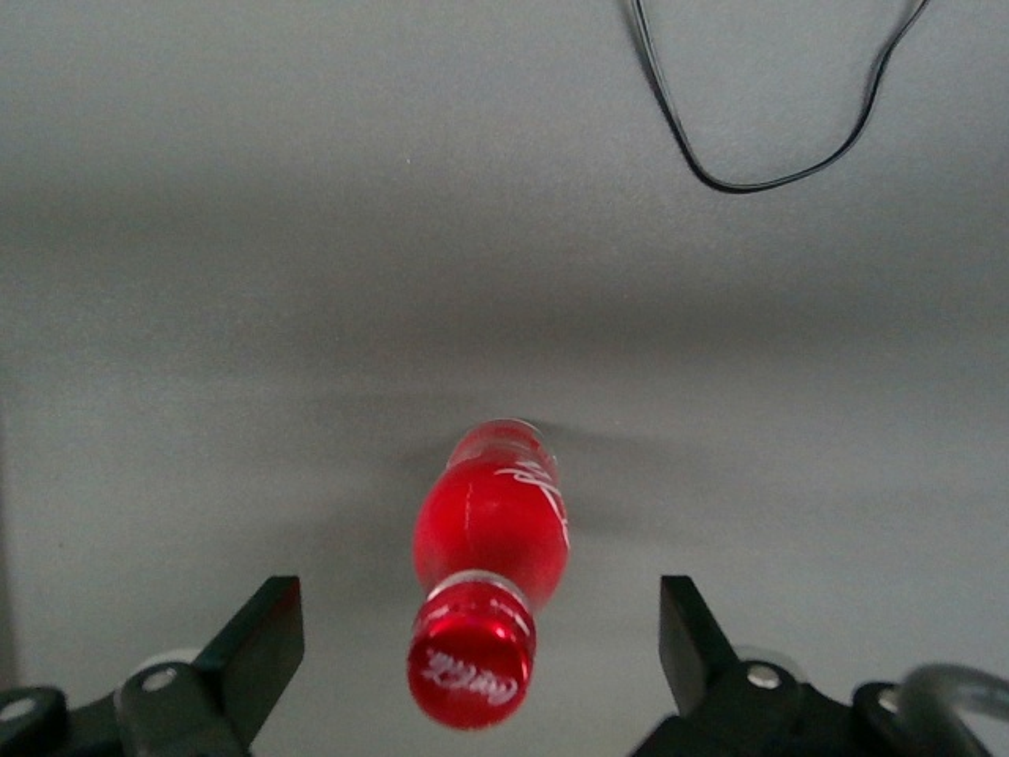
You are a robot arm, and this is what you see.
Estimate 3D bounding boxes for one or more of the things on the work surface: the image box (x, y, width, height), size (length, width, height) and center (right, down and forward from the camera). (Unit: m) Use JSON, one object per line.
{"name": "red Coca-Cola bottle", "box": [407, 420, 162, 309], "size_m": [0.042, 0.041, 0.179], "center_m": [-0.003, 0.042, 0.209]}

